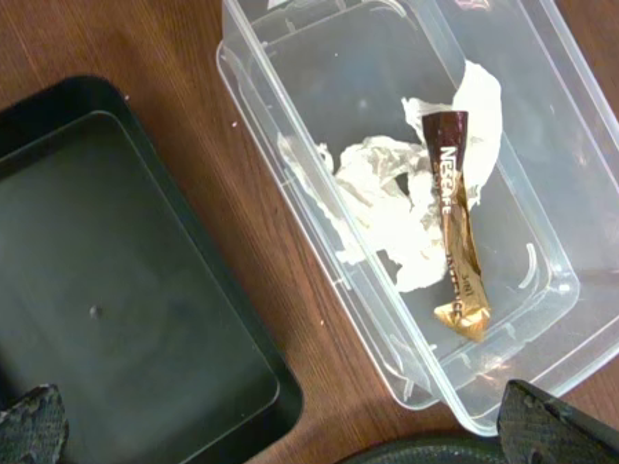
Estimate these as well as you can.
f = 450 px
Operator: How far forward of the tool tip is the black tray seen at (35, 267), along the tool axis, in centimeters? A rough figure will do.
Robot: 20 cm
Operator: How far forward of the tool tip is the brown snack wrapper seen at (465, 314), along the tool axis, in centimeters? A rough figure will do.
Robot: 21 cm
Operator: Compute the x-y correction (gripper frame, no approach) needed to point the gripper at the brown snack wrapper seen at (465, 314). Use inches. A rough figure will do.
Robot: right 5 in, down 5 in
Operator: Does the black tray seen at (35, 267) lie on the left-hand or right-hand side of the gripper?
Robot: left
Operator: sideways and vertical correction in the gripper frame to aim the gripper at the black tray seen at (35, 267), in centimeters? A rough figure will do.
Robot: left 17 cm, down 8 cm
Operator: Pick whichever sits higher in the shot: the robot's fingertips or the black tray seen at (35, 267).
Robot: the black tray seen at (35, 267)
